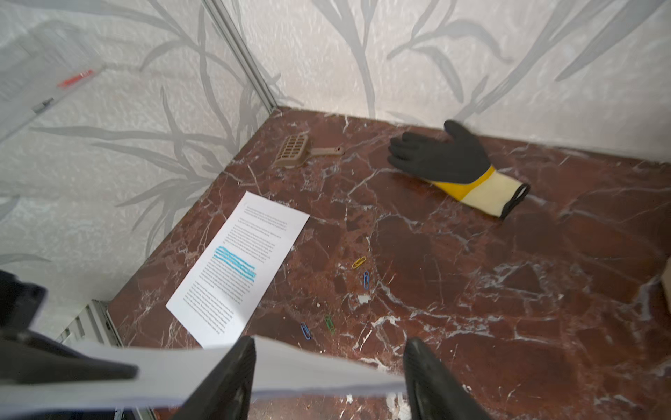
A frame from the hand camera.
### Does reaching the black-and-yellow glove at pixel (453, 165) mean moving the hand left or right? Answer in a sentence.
The side of the gripper that the black-and-yellow glove at pixel (453, 165) is on is the right.

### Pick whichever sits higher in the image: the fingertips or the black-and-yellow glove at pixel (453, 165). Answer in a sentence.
The black-and-yellow glove at pixel (453, 165) is higher in the image.

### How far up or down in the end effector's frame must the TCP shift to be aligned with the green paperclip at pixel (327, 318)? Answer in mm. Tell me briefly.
The gripper should go 228 mm down.

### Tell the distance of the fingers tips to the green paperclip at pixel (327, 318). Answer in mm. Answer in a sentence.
The distance from the fingertips to the green paperclip at pixel (327, 318) is 310 mm.

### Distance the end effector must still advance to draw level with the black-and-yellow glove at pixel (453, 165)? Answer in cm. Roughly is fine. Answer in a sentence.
Ignoring sideways offset, the black-and-yellow glove at pixel (453, 165) is ahead of the fingertips along the gripper's pointing direction by 34 cm.

